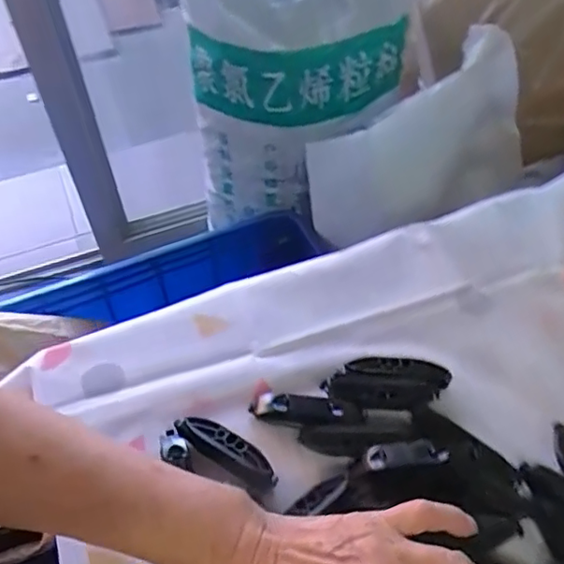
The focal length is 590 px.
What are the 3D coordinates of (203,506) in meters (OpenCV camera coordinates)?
(-0.042, 0.121, 0.309)

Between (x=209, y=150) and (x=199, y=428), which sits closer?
(x=199, y=428)

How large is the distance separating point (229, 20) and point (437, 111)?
1.292 ft

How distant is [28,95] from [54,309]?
1.095 metres

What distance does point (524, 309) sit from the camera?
1.562ft

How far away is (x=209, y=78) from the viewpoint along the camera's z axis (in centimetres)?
88.8

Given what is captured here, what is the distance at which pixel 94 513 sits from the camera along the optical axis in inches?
12.25

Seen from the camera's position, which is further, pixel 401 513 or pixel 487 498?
pixel 487 498

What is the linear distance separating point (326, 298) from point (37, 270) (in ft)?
3.243

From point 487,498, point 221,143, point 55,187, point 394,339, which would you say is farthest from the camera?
point 55,187

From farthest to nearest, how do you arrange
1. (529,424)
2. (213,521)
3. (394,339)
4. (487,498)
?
(394,339) > (529,424) > (487,498) > (213,521)

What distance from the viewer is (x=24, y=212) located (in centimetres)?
145.7

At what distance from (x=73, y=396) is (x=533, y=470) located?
32.6 centimetres

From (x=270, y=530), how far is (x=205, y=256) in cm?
68.1

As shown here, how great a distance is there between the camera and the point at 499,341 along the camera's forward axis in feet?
1.504

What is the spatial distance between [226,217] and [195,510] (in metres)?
0.807

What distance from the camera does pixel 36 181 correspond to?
4.937 feet

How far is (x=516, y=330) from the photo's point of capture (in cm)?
46.4

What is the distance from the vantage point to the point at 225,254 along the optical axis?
965mm

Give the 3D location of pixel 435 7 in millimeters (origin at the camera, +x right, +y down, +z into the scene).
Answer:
(234, -419, 955)

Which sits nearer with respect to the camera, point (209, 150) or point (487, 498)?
point (487, 498)

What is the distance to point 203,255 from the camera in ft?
3.140

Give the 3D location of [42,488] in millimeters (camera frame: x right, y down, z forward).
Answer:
(-130, 112, 308)
